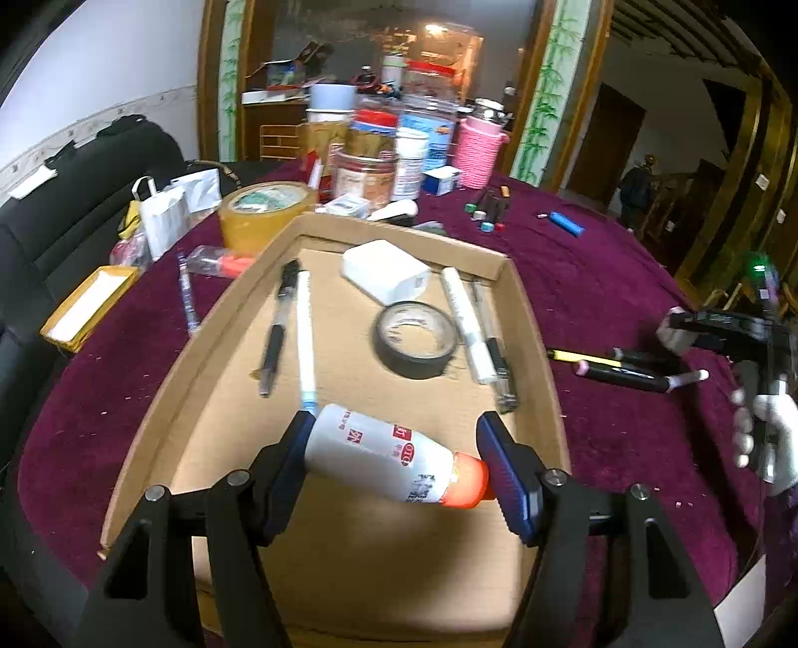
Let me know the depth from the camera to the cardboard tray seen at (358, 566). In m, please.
0.121
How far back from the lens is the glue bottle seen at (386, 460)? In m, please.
0.095
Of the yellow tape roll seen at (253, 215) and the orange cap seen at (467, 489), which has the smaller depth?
orange cap
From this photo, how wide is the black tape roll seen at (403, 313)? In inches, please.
2.2
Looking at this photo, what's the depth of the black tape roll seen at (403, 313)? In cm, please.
22.8
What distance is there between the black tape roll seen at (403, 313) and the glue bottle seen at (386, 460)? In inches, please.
5.7
